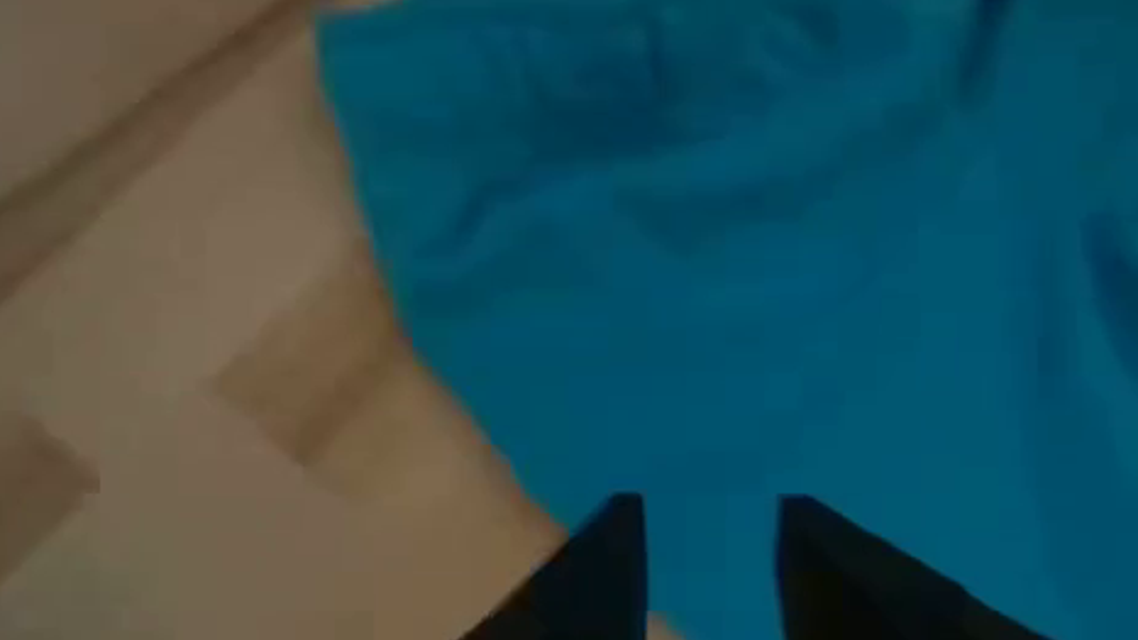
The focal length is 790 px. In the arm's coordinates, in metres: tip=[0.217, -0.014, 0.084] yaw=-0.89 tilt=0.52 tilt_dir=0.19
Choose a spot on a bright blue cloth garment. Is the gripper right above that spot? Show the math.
Bright blue cloth garment: pixel (860, 235)
Where the gripper would land: (604, 508)
Offset right in the image ≈ 0.069 m
Offset up in the image ≈ 0.071 m
Image right, in the arm's axes = (cos(yaw), sin(yaw)) = (cos(-0.89), sin(-0.89)) = (0.629, -0.777)
Image up, in the arm's axes = (-sin(yaw), cos(yaw)) = (0.777, 0.629)
Move = offset right × image right + offset up × image up = 0.069 × (0.629, -0.777) + 0.071 × (0.777, 0.629) = (0.099, -0.009) m
New position = tip + move = (0.217, -0.014) + (0.099, -0.009) = (0.316, -0.023) m
Length of the move = √(0.099² + (-0.009)²) = 0.099 m
Lined up (within 0.02 m)? 0.099 ≥ 0.02, so no
